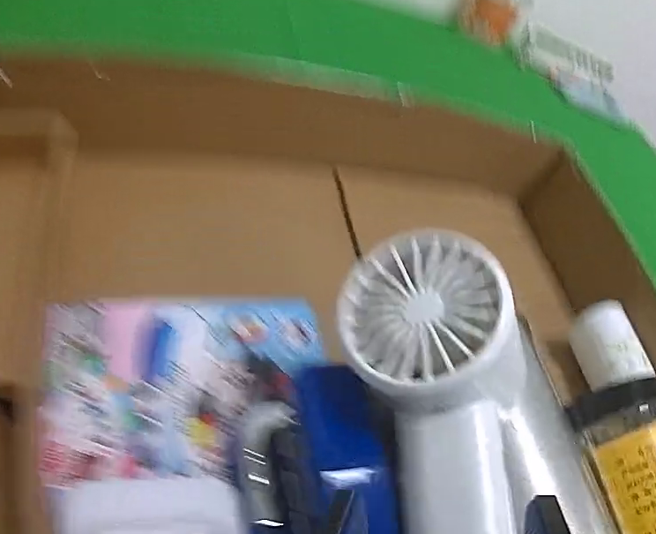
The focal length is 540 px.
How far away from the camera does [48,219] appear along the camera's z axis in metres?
0.22

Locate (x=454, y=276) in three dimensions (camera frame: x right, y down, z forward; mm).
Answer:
(38, 3, 163)

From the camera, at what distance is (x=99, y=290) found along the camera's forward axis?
0.879 ft

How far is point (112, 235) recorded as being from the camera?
0.29 m

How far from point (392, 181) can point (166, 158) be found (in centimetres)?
16.5

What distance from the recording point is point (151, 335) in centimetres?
21.8

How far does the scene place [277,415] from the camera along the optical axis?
0.670 ft

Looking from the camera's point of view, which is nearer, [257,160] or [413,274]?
[413,274]

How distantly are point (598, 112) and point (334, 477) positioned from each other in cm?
79.8

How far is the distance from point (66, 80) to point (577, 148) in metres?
0.58

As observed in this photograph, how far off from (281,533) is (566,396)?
0.735 feet

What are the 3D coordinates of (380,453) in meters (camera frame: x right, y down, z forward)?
(0.015, 0.057, 0.160)

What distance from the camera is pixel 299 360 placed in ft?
0.76

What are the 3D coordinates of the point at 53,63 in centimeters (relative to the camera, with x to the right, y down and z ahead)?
(-16.2, -12.1, 27.0)

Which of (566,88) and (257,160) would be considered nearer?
(257,160)

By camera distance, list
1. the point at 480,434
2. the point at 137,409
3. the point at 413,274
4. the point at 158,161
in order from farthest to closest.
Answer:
the point at 158,161 → the point at 137,409 → the point at 413,274 → the point at 480,434

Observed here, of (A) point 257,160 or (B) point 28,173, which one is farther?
(A) point 257,160

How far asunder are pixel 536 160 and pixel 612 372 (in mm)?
194

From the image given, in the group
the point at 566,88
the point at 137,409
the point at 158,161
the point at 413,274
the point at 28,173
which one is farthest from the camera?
the point at 566,88

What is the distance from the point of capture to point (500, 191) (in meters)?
0.43

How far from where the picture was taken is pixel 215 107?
326 mm

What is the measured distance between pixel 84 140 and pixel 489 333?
281 mm

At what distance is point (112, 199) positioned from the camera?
1.022ft
